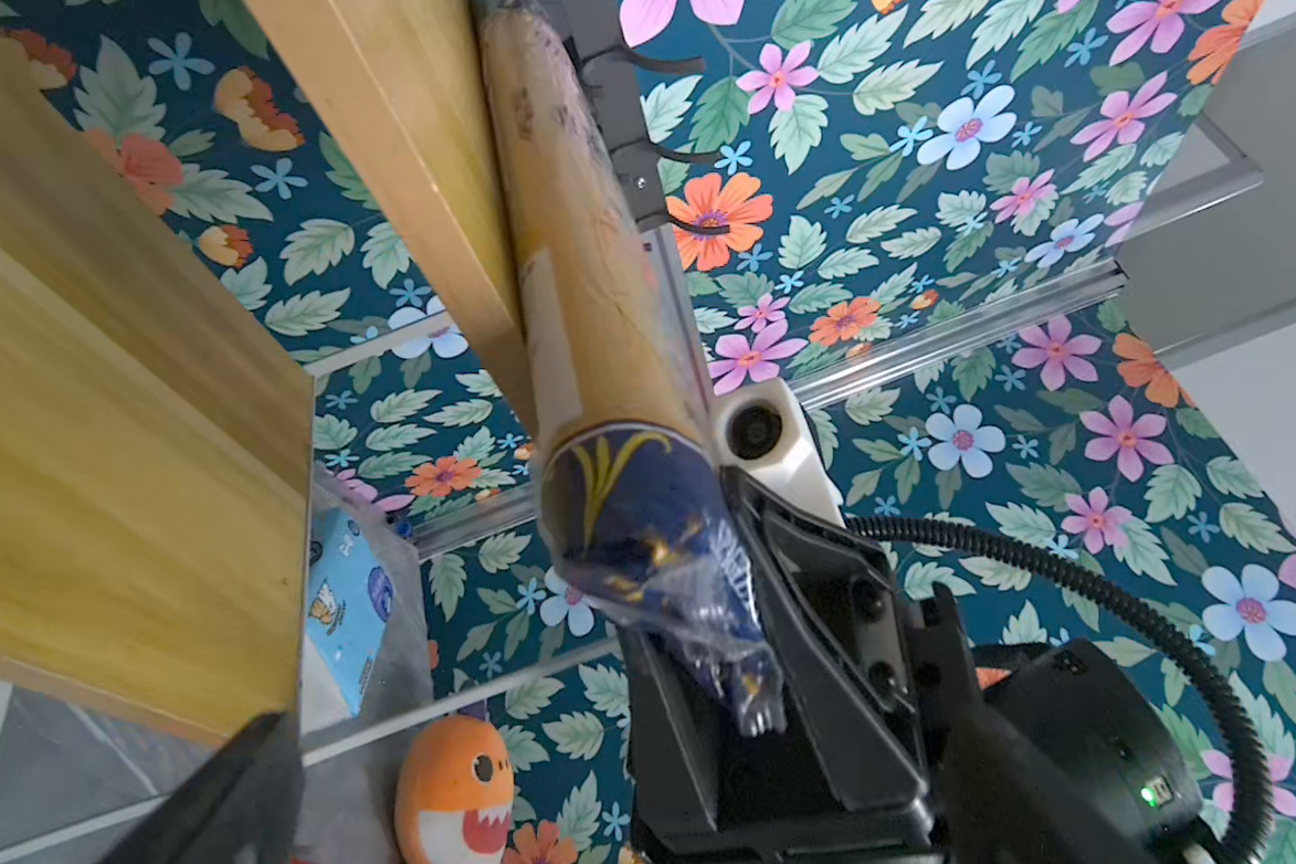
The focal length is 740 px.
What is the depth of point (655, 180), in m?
0.555
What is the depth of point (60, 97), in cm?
42.3
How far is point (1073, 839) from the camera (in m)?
0.069
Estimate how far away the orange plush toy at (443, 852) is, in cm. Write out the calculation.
Real size ≈ 8.7 cm
Edges: (399, 846), (500, 861)
Size in pixels = √((500 − 399)² + (861 − 846)²) = 102 px
Distance = focal length × real size / size in pixels = 740 × 8.7 / 102 = 63.1 cm
